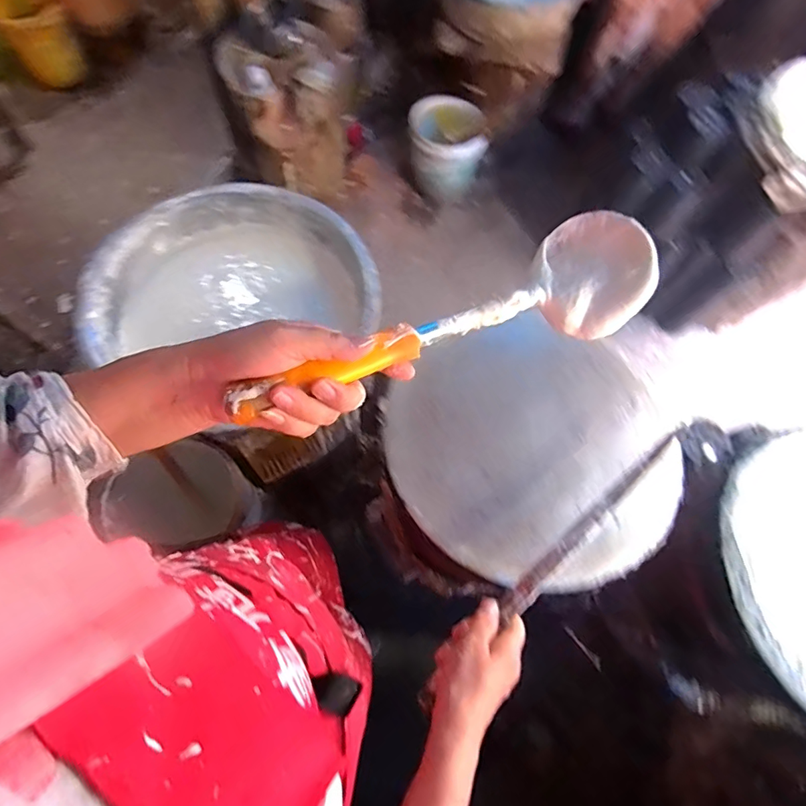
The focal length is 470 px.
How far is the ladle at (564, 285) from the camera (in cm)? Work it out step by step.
Endpoints: (241, 425), (642, 226)
Real size ≈ 35.0 cm
Size in the image = sqrt((642 - 241)^2 + (425 - 226)^2) = 448 px
Depth = focal length * real size / size in the image = 470 * 35.0 / 448 = 36.7 cm
